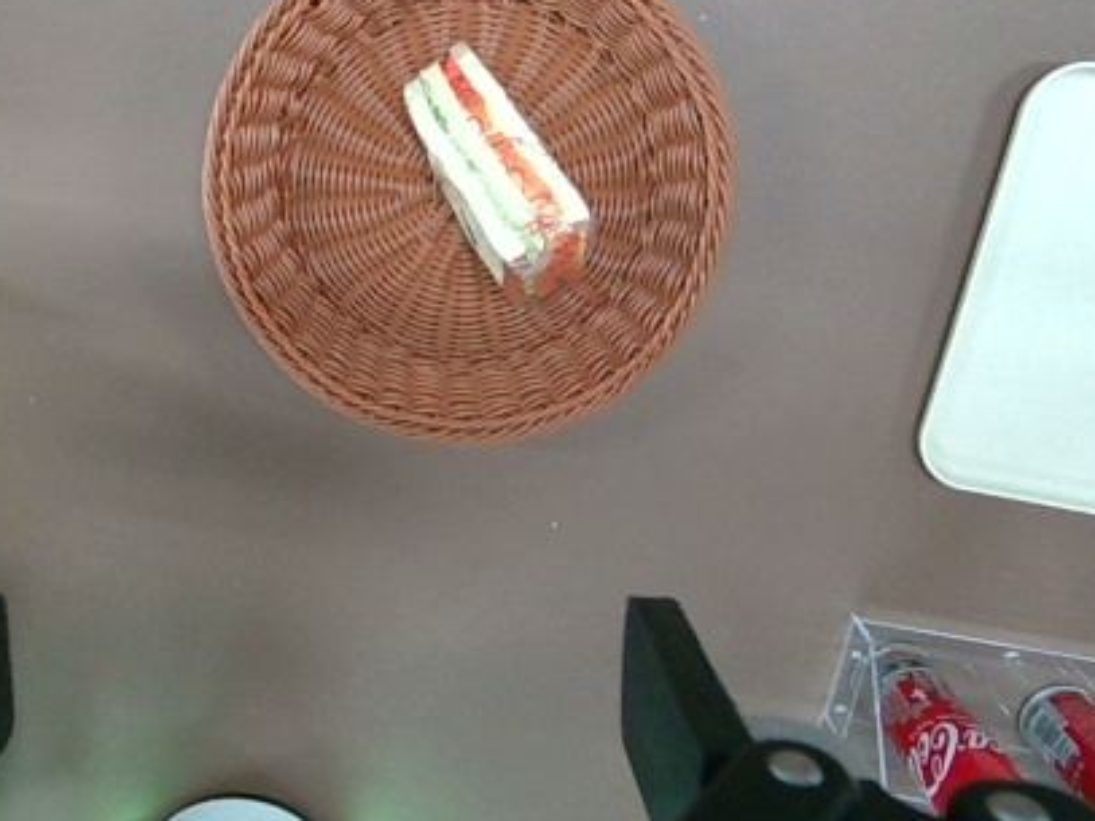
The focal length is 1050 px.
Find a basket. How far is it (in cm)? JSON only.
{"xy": [356, 278], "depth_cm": 63.4}
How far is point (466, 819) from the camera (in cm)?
72.9
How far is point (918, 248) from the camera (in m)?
0.63
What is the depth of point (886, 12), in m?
0.60
